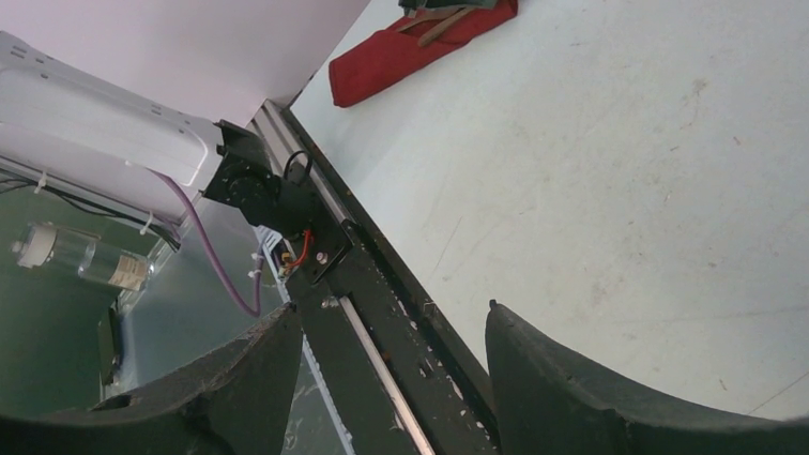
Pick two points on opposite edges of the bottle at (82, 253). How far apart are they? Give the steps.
Real size ≈ 7.2 cm
Opposite edges: (78, 275), (87, 234)
Size in the image = sqrt((87 - 78)^2 + (275 - 234)^2) = 42 px
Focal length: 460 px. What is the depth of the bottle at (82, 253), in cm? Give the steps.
Distance = focal length * real size / size in the image = 460 * 7.2 / 42 = 78.9 cm
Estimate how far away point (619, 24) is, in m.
0.401
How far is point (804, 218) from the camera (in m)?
0.275
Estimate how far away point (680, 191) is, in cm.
32.5
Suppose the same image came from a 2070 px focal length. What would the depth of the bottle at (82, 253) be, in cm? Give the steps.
Distance = focal length * real size / size in the image = 2070 * 7.2 / 42 = 354.9 cm
